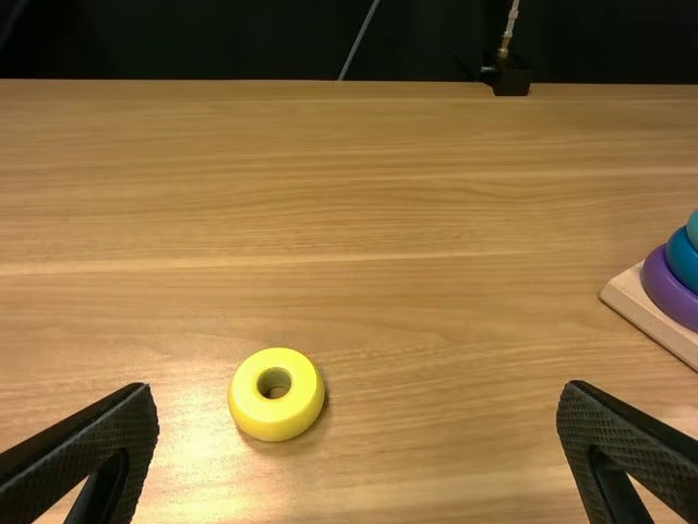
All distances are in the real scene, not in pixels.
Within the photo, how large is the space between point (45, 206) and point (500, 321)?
1.192 ft

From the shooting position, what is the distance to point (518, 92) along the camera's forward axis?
558mm

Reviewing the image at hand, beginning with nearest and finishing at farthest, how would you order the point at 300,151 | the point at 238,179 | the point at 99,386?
the point at 99,386 → the point at 238,179 → the point at 300,151

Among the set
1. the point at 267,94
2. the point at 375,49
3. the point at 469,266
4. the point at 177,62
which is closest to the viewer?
the point at 469,266

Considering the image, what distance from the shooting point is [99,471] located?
66 mm

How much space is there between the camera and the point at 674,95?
59.0 centimetres

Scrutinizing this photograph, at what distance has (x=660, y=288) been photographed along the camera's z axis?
0.26 metres

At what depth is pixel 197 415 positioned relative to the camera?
8.67 inches

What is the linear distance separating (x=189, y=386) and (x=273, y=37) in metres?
0.50

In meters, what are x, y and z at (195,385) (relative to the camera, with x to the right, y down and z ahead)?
(-0.086, 0.069, 0.232)

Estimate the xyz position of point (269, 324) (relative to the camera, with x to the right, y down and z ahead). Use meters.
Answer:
(-0.052, 0.040, 0.266)

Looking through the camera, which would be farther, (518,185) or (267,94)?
(267,94)

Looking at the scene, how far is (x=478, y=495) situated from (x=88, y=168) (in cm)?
40.7

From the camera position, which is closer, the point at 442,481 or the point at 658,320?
the point at 442,481

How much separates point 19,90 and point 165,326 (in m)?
0.46

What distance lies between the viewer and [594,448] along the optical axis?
0.227ft

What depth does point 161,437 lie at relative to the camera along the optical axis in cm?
21.1

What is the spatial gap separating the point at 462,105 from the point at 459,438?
1.420ft

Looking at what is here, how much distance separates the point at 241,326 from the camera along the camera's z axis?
0.26 metres

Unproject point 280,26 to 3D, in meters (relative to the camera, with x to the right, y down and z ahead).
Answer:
(-0.096, -0.311, 0.564)

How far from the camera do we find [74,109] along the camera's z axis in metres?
0.48

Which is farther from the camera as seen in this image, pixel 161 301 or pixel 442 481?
pixel 161 301

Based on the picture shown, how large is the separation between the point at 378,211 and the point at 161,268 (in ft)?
0.57
